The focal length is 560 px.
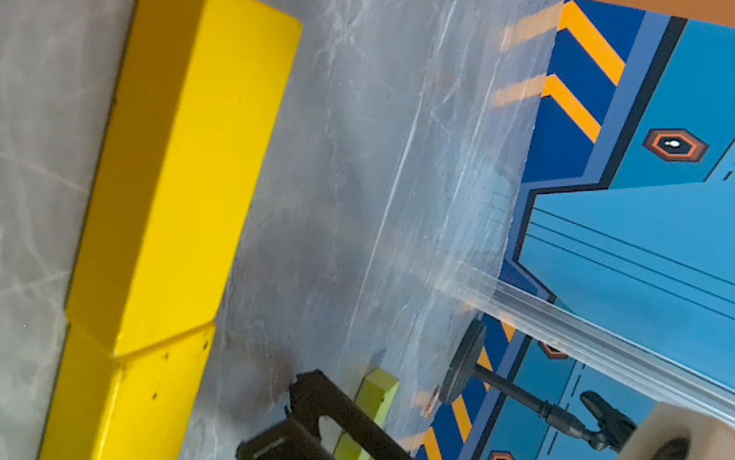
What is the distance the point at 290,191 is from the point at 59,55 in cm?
8.9

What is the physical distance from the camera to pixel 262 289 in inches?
6.54

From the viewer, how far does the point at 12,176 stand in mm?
72

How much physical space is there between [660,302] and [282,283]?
2.337 ft

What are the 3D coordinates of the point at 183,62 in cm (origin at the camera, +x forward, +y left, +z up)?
(7.8, 2.8, 2.4)

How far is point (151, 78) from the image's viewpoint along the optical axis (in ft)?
0.26

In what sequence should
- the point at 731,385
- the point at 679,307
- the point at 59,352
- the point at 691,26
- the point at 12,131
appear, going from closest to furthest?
the point at 12,131 < the point at 59,352 < the point at 691,26 < the point at 679,307 < the point at 731,385

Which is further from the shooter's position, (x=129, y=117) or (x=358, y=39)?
(x=358, y=39)

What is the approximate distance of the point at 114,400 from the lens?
9.3 centimetres

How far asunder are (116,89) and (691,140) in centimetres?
55.2

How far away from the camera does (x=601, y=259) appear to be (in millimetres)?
769

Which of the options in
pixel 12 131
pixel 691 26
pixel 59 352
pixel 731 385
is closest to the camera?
pixel 12 131

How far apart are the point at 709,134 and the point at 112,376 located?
549 millimetres

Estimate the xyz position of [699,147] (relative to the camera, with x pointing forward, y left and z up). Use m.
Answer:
(0.547, -0.269, 0.069)

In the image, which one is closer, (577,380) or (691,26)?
(691,26)

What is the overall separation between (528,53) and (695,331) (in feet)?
1.78

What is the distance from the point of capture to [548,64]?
20.05 inches

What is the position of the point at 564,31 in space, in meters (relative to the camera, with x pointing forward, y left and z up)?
(0.496, -0.153, 0.154)

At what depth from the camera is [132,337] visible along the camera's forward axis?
0.09 metres

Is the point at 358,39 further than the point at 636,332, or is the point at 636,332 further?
the point at 636,332

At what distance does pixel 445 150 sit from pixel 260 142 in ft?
0.67

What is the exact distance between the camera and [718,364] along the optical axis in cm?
84.2

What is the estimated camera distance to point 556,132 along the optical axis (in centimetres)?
60.8
